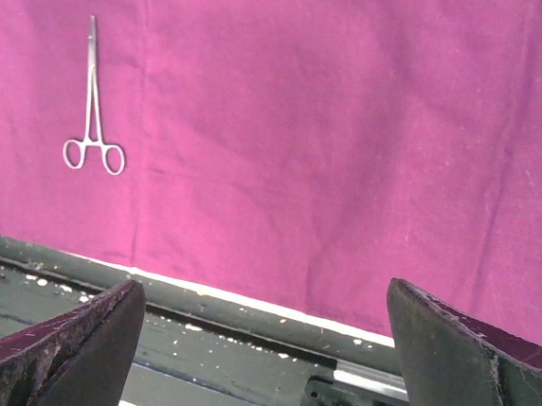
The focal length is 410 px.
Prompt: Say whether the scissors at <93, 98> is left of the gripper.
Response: Yes

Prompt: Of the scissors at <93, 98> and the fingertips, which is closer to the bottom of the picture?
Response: The fingertips

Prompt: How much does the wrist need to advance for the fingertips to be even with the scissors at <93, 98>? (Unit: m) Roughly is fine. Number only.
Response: 0.26

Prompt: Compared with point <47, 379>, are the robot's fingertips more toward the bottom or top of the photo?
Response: Top

